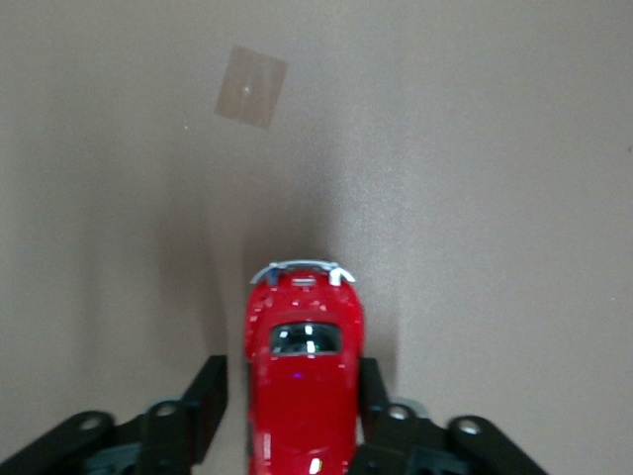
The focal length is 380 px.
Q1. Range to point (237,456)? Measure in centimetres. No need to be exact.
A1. 16cm

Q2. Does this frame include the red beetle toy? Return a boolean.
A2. true

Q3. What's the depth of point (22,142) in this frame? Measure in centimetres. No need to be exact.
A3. 15cm

